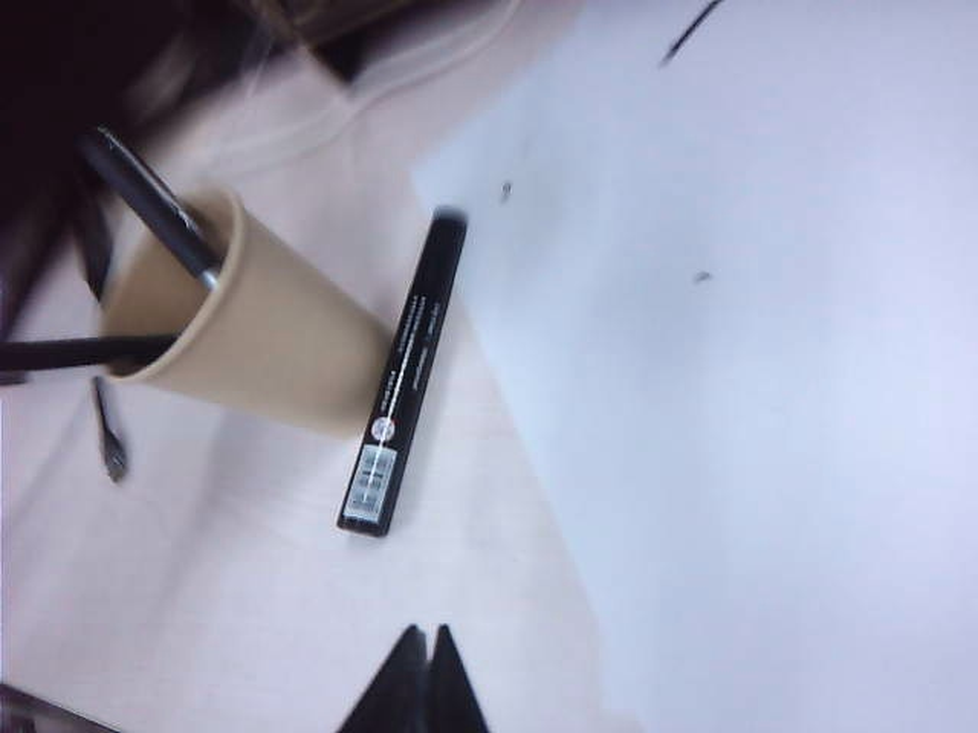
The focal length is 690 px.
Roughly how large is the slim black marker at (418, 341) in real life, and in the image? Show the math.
Actual size ≈ 13.7 cm
Opposite edges: (360, 531), (459, 212)
Size in pixels = √((459 − 360)² + (531 − 212)²) = 334 px
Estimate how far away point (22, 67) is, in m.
0.454
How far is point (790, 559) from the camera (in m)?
0.176
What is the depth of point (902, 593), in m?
0.160
